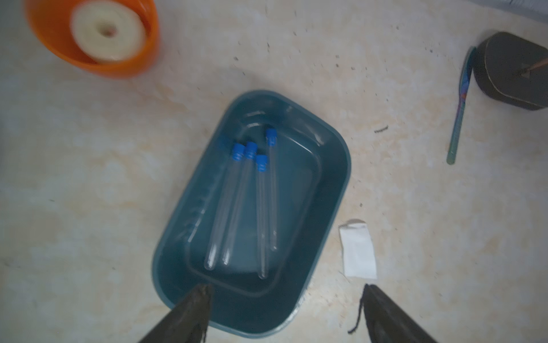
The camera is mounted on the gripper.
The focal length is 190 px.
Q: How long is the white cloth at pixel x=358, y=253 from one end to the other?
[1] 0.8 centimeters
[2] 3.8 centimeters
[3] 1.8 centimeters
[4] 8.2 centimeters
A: [4]
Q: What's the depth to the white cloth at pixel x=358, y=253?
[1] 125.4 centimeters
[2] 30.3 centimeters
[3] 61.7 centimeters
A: [2]
